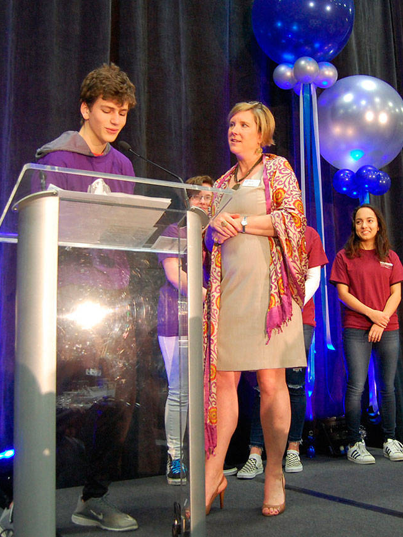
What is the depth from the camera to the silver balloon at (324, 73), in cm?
366.4
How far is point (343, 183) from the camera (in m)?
3.904
